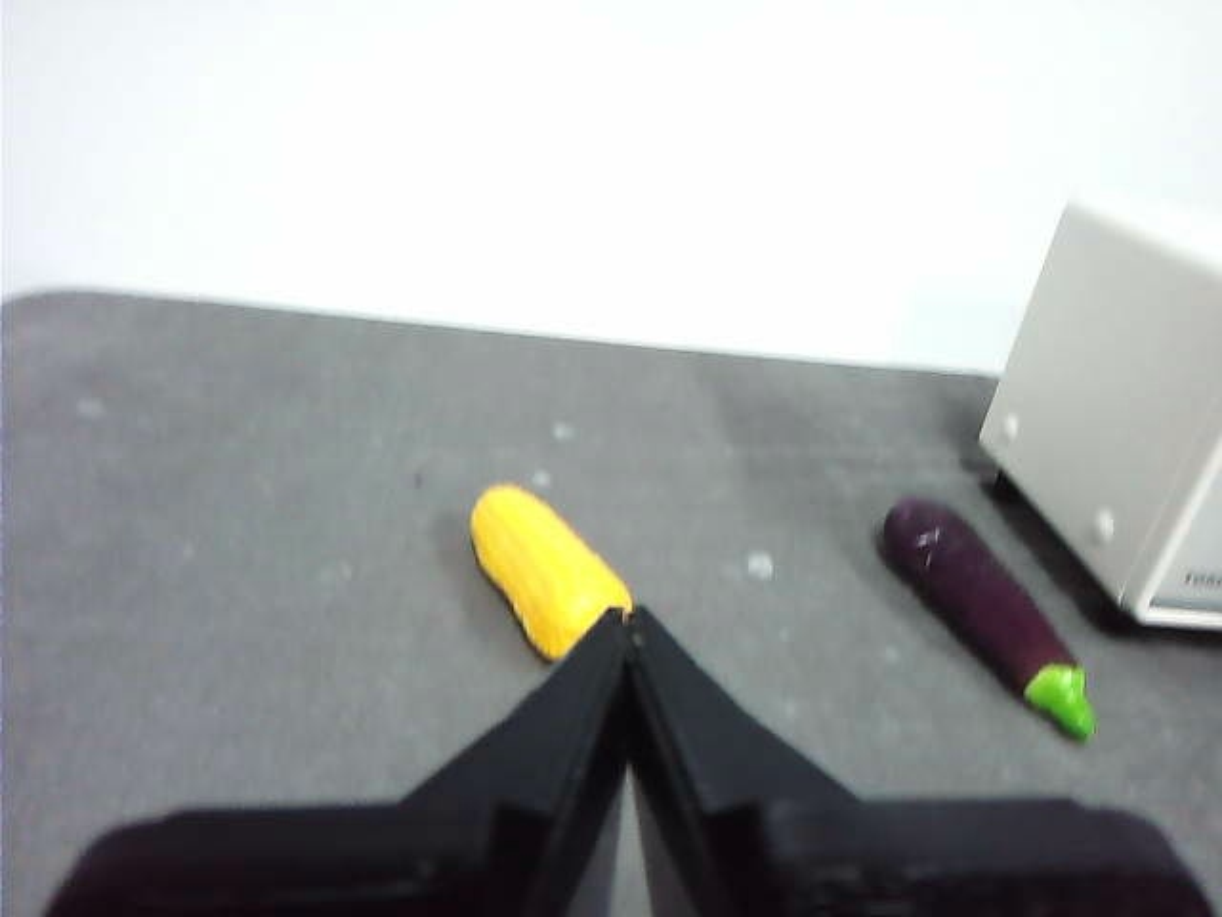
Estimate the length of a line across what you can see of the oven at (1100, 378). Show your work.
True size: about 21.4 cm
Opposite edges: (1100, 218), (1100, 585)
Size in pixels = 585 - 218 = 367 px
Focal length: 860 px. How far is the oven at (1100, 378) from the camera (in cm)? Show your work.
Distance from the camera = focal length * true size / size in pixels = 860 * 21.4 / 367 = 50.1 cm
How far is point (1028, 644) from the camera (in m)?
0.423
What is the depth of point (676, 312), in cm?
78.2
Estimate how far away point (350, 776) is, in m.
0.331
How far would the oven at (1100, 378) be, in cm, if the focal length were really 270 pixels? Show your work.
Distance from the camera = focal length * true size / size in pixels = 270 * 21.4 / 367 = 15.7 cm
